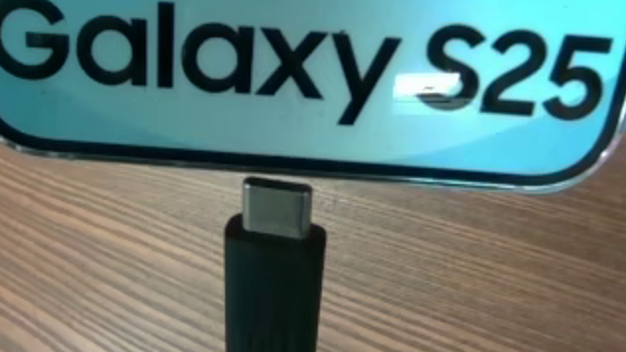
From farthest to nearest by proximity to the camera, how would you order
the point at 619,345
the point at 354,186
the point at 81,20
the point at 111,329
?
the point at 111,329 → the point at 354,186 → the point at 619,345 → the point at 81,20

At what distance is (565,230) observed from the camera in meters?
0.290

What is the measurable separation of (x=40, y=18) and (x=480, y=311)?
10.73 inches

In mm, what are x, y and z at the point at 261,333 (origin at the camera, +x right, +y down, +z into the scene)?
(-7, 20, 83)

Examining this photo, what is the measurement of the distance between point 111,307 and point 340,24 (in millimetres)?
361

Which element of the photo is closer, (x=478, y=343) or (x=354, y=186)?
(x=478, y=343)

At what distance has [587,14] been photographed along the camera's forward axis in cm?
6.2

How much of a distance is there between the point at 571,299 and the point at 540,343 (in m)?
0.024

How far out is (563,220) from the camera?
0.291 m

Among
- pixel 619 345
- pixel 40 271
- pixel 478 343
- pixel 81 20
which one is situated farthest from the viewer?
pixel 40 271

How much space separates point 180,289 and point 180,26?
1.058ft

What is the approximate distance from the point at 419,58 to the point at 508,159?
14 millimetres

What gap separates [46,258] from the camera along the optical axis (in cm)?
41.1

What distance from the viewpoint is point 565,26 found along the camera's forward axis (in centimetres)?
6.2

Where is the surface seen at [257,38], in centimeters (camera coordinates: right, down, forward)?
(-0.5, -1.3, 6.1)

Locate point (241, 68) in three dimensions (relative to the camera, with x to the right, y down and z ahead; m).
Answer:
(-0.007, -0.011, 0.062)

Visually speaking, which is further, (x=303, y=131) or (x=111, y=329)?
(x=111, y=329)

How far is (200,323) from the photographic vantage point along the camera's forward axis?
1.179 ft

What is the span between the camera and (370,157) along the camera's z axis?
0.214ft

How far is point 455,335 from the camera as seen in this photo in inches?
11.97

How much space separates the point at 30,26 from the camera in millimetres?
60
